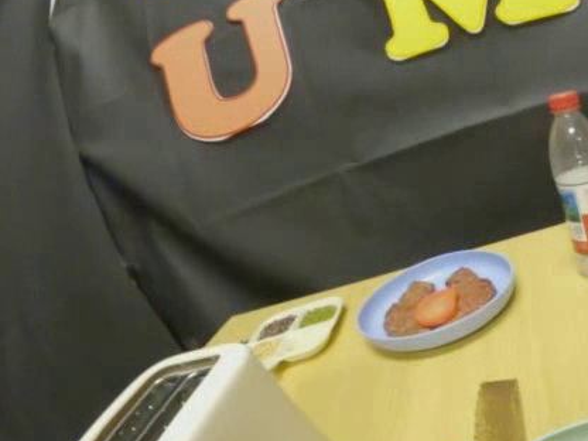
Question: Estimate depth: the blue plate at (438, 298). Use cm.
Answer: About 51.0 cm.

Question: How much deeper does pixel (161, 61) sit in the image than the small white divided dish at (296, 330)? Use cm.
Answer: About 29.6 cm.

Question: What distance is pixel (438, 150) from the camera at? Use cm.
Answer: About 76.6 cm.

